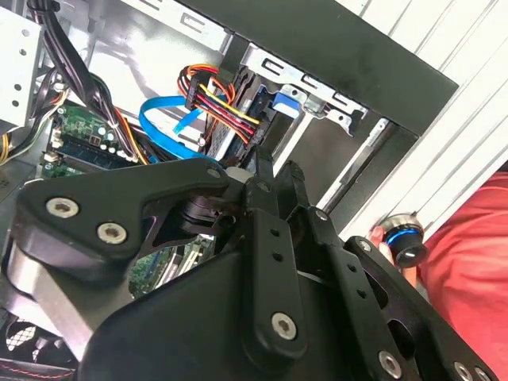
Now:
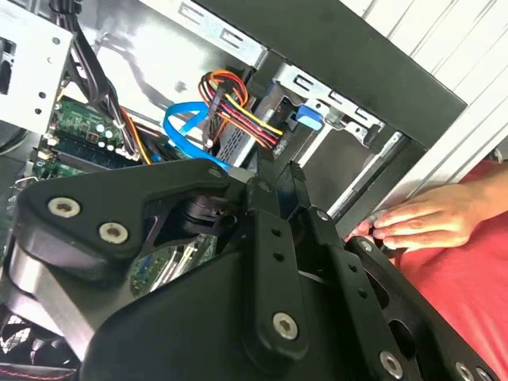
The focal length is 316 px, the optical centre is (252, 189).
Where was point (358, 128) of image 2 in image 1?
[341, 115]
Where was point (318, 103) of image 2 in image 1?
[294, 89]
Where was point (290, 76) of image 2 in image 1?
[258, 60]
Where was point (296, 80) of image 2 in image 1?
[265, 64]
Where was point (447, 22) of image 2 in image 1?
[454, 12]
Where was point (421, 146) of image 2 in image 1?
[411, 133]
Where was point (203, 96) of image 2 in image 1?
[182, 90]
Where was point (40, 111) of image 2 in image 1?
[17, 103]
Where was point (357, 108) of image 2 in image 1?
[334, 92]
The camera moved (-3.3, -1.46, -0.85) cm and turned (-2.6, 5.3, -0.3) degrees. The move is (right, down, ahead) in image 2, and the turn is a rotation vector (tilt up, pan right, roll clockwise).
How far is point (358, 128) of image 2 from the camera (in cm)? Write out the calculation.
In image 1: (341, 115)
Lens distortion: small
Without the rotation = (341, 115) rotated by (2.6, -5.3, 0.3) degrees = (311, 102)
Shift in x = 311 − 358 = -47 px
Pixels from centre = 311 − 252 = 59 px
Depth = (focal length × move right − pixels from centre × move ahead) ÷ shift = (316 × (-3.3) − 59 × (-0.85)) ÷ (-47) = (-1042.8 − (-50.15)) ÷ (-47) = -992.65 ÷ (-47) = 21.1 cm
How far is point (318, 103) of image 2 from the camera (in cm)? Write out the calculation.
In image 1: (294, 89)
Lens distortion: small
Without the rotation = (294, 89) rotated by (2.6, -5.3, 0.3) degrees = (266, 74)
Shift in x = 266 − 318 = -52 px
Pixels from centre = 266 − 252 = 14 px
Depth = (focal length × move right − pixels from centre × move ahead) ÷ shift = (316 × (-3.3) − 14 × (-0.85)) ÷ (-52) = (-1042.8 − (-11.9)) ÷ (-52) = -1030.9 ÷ (-52) = 19.8 cm
